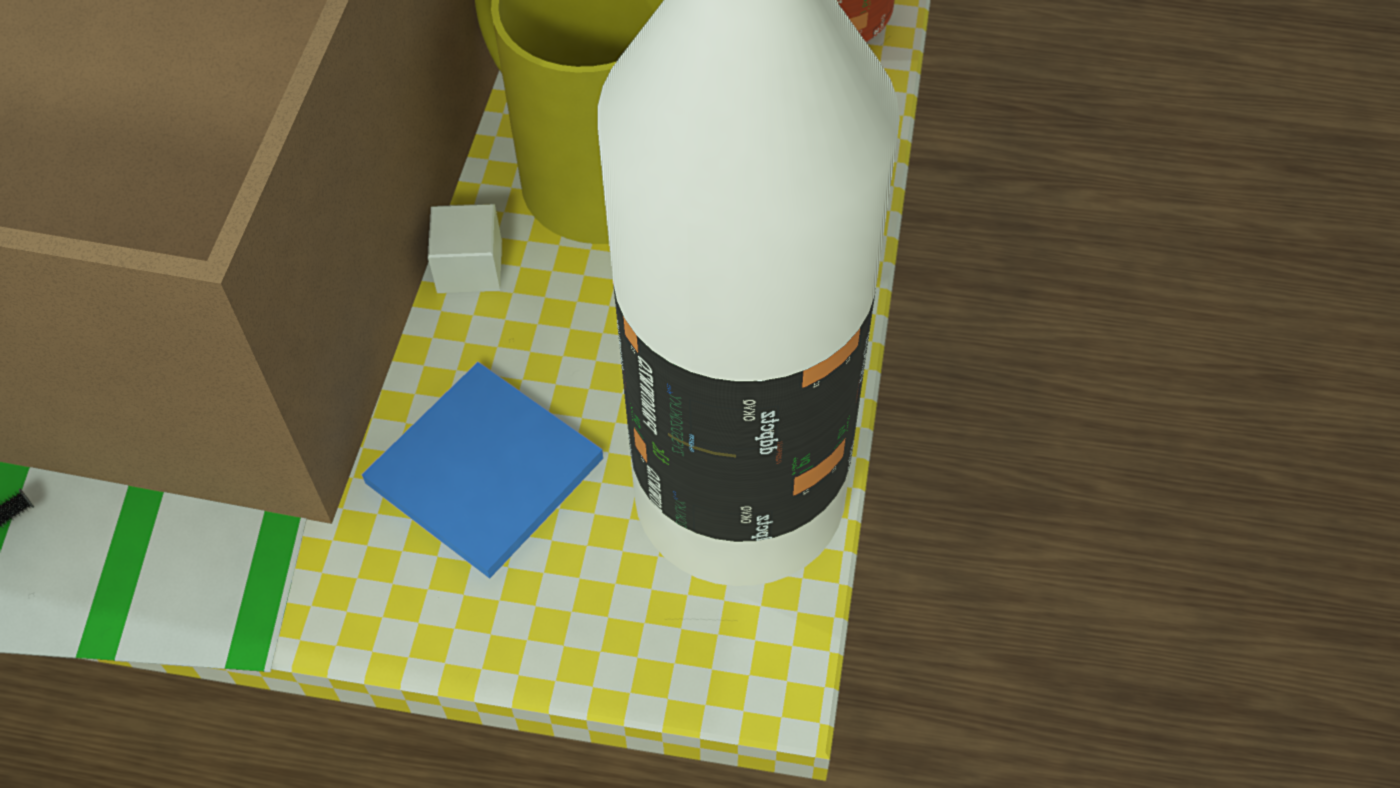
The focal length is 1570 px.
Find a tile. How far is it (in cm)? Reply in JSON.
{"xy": [483, 468], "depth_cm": 65.4}
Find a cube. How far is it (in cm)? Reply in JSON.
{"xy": [465, 248], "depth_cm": 68.9}
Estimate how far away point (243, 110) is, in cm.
76.6
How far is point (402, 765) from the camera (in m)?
1.306
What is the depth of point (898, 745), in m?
1.310
